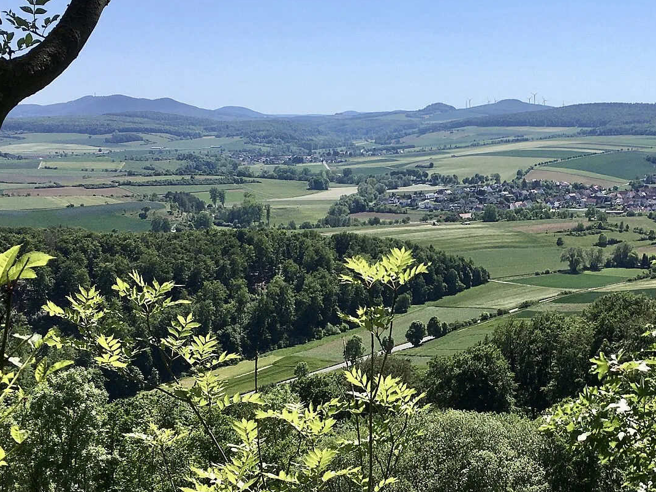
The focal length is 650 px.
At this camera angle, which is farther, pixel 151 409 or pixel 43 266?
pixel 151 409

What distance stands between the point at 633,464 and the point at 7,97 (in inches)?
209

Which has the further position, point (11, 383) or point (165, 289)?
point (165, 289)

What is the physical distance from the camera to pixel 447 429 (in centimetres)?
3267

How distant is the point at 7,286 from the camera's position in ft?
7.20

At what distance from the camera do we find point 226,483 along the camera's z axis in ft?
15.7

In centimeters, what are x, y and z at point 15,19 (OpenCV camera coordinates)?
(-144, -107, 342)

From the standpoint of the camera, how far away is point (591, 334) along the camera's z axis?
53353 mm

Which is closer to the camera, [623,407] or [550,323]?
[623,407]

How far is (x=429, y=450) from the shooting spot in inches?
1240

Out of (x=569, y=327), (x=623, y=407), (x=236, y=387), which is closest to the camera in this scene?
(x=623, y=407)

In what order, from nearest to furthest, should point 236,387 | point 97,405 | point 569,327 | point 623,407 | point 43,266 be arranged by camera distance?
1. point 43,266
2. point 623,407
3. point 97,405
4. point 569,327
5. point 236,387

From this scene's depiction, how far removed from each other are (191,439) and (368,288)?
3.66 metres

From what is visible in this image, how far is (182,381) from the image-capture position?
19.3 ft

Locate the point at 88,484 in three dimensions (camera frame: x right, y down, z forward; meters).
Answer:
(-9.76, 10.08, 29.49)

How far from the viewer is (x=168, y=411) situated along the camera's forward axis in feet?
129

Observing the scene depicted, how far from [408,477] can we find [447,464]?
1.99 metres

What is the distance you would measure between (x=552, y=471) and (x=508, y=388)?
25.3 m

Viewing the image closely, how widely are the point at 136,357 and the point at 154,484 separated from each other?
92.1 ft

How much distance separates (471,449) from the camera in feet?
103

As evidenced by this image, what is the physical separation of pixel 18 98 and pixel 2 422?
1533 mm

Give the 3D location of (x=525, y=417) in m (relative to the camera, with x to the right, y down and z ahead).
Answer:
(14.09, 12.23, 44.57)

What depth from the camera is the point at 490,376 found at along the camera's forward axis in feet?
180
